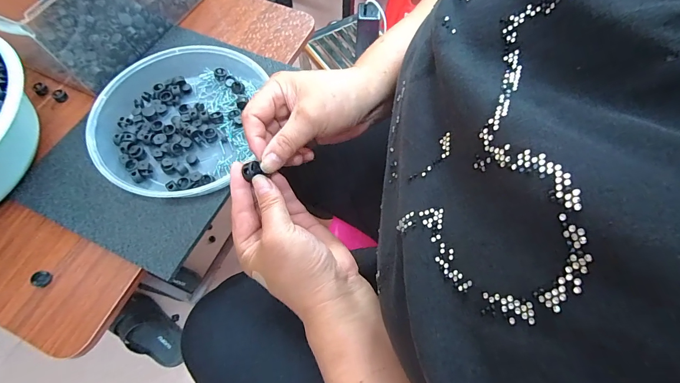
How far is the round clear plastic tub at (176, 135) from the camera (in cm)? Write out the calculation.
Opposite edges: (85, 129), (243, 129)
True size ≈ 20.7 cm
Size in the image = 243 - 85 = 158 px
Focal length ≈ 340 px
Distance from the camera = focal length · true size / size in the image = 340 · 20.7 / 158 = 44.5 cm
